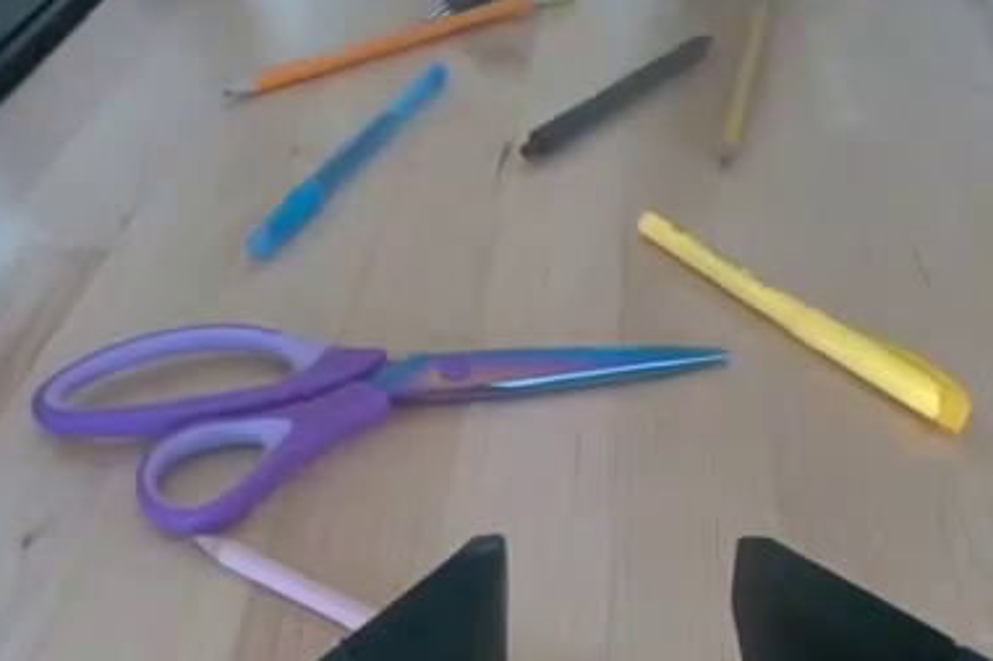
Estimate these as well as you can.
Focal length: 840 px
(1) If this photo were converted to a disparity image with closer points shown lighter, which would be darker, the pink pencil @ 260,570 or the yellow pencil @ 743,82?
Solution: The yellow pencil
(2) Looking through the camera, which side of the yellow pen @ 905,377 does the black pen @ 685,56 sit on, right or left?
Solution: Left
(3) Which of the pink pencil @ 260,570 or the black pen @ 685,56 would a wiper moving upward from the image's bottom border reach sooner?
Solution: The pink pencil
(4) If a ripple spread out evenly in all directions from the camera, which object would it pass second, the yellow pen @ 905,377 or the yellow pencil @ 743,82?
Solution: The yellow pencil
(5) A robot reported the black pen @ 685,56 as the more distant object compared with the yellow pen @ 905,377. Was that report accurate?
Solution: Yes
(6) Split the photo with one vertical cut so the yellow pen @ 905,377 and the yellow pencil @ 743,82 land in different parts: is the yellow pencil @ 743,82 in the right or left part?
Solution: Left
